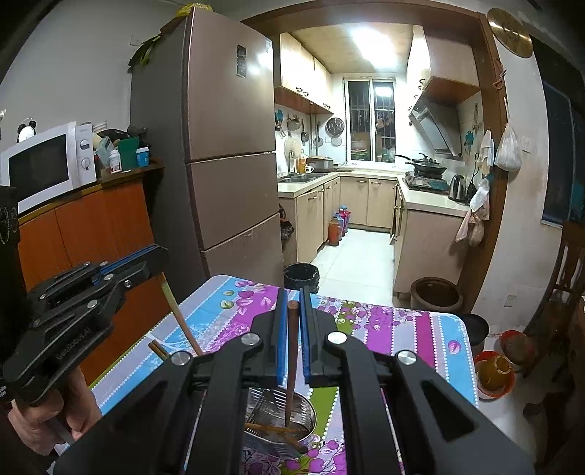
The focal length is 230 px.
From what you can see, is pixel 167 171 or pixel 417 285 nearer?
pixel 167 171

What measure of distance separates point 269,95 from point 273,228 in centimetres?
73.5

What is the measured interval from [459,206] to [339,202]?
172.9cm

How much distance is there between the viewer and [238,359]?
0.218 ft

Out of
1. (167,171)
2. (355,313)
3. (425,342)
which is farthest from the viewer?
(167,171)

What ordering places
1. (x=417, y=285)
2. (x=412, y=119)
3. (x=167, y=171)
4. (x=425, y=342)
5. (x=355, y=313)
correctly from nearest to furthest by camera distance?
(x=425, y=342) < (x=355, y=313) < (x=167, y=171) < (x=417, y=285) < (x=412, y=119)

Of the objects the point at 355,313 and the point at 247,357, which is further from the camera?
the point at 355,313

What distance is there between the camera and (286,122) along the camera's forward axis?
2.411 meters

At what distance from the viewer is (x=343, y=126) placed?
2925 millimetres

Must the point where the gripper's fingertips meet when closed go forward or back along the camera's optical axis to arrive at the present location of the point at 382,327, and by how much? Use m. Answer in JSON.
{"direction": "forward", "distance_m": 0.345}

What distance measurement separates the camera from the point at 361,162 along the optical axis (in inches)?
124.85

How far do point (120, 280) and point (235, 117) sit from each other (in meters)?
0.921

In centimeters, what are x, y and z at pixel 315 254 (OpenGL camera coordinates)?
(21.9, -12.5, -225.9)

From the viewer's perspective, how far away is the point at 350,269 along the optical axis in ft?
6.893

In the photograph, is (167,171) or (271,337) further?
(167,171)

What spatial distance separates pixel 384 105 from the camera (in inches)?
105.55

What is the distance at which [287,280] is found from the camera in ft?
4.980

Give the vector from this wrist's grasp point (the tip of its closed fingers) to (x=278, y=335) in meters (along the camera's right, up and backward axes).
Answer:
(-0.007, -0.001, 0.046)

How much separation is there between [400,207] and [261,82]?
4.754 ft

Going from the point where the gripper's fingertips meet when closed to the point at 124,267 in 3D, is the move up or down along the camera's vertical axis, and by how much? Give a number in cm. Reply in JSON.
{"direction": "up", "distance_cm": 2.0}

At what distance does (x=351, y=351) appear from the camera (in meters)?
0.070

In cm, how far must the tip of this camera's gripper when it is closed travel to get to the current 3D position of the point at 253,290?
53.2

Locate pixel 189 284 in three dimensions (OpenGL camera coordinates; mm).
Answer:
(-501, -206, -987)

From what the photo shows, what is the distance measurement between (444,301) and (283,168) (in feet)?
6.948

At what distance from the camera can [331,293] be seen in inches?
70.19

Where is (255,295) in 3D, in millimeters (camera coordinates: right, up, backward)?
(-109, -152, -614)

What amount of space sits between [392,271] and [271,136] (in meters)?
1.657
